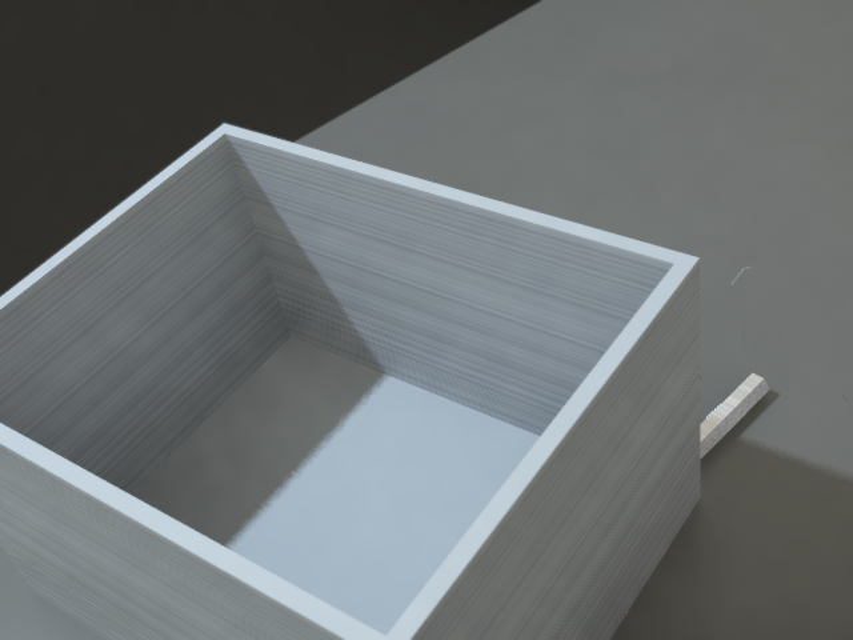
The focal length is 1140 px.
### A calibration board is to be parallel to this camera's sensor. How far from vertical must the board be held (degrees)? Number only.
41

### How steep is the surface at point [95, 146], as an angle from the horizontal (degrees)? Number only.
90

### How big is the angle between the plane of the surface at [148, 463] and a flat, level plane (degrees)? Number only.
89

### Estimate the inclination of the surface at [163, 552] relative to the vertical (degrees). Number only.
0

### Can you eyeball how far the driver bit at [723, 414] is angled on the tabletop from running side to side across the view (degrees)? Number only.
44

